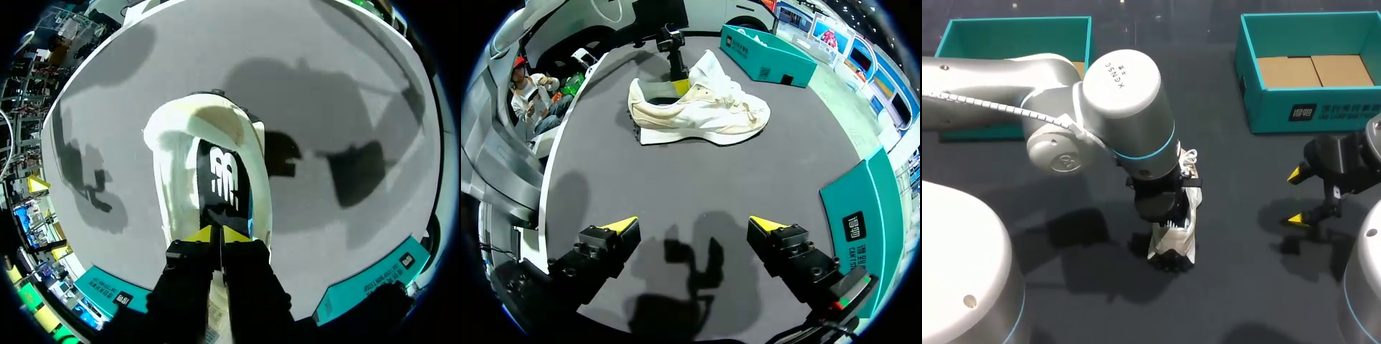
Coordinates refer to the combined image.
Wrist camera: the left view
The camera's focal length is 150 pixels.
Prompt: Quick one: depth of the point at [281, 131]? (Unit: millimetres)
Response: 162 millimetres

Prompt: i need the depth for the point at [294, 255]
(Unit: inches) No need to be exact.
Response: 8 inches

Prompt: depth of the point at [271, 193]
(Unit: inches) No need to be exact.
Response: 7 inches

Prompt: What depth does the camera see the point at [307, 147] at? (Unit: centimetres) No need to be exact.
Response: 16 centimetres

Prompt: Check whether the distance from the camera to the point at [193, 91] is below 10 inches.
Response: yep

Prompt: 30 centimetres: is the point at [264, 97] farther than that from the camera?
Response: nope

